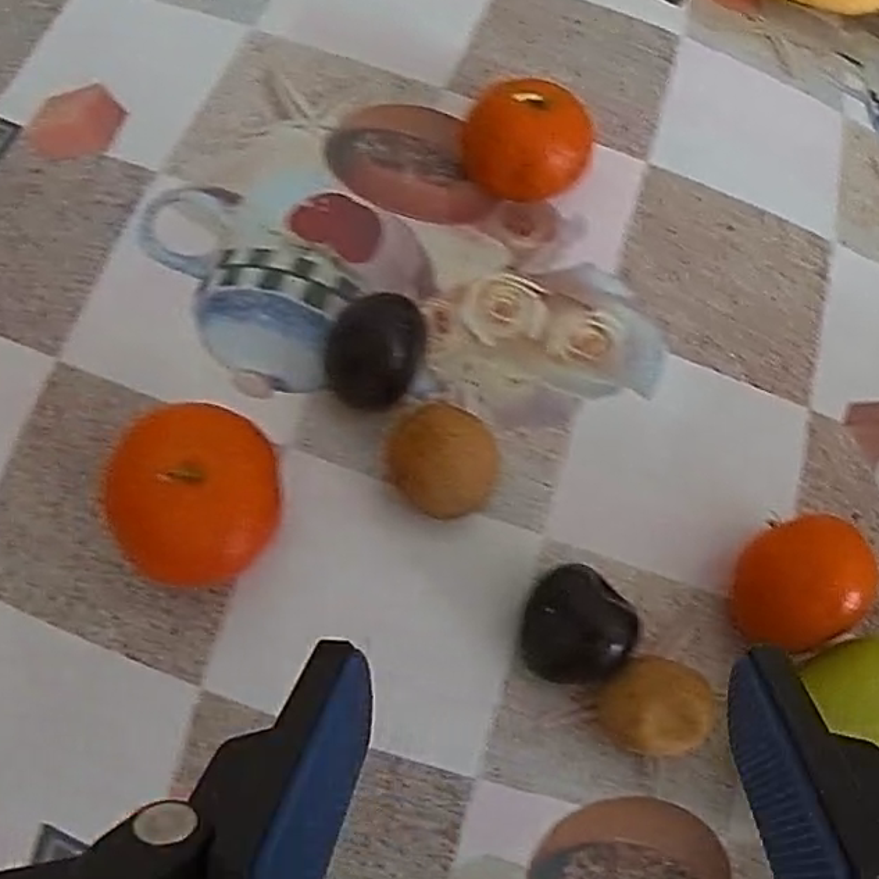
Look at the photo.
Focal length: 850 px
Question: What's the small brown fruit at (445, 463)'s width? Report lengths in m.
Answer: 0.026 m

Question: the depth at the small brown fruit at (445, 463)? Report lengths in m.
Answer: 0.185 m

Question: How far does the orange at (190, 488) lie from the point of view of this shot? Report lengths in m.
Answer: 0.158 m

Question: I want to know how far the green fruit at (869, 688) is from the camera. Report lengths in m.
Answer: 0.178 m

